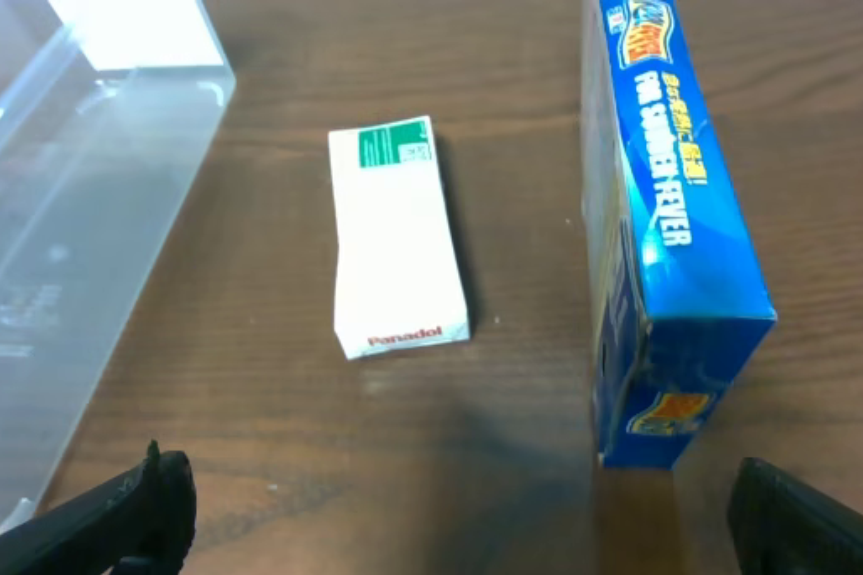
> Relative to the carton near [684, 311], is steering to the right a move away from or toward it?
toward
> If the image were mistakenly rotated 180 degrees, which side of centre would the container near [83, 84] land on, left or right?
right
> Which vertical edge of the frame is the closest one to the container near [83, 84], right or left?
left
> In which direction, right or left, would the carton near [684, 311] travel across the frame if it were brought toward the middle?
left
